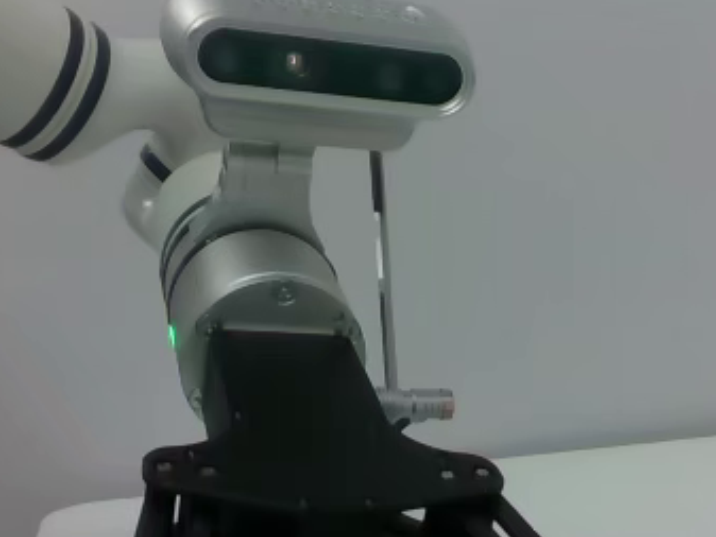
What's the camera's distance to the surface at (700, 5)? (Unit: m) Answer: 0.834
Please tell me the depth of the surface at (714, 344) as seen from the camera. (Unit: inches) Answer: 34.4
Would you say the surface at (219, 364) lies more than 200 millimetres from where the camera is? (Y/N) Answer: Y
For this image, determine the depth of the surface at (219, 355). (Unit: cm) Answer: 40.8
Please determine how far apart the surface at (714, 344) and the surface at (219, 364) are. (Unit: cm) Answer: 55.3
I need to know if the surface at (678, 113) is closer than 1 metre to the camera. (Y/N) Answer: Y
